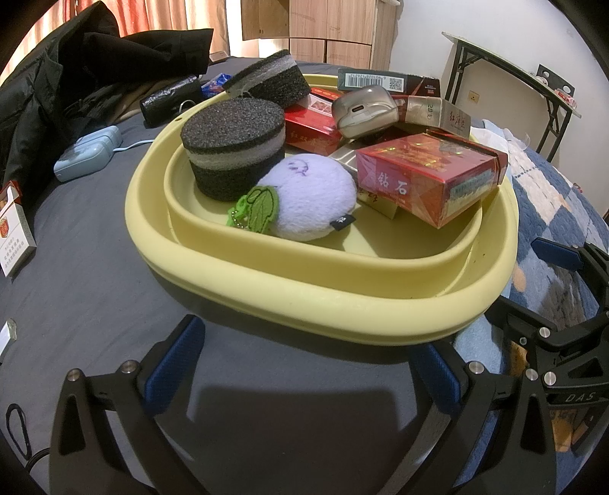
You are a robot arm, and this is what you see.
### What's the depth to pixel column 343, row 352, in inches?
Approx. 3.9 inches

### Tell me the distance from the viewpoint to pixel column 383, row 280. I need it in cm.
Approx. 8.0 centimetres

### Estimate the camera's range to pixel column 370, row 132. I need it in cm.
Approx. 12.3 centimetres

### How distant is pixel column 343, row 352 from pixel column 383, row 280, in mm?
Approx. 42 millimetres

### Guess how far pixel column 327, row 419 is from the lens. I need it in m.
Approx. 0.082 metres

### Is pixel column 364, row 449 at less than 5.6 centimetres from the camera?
No

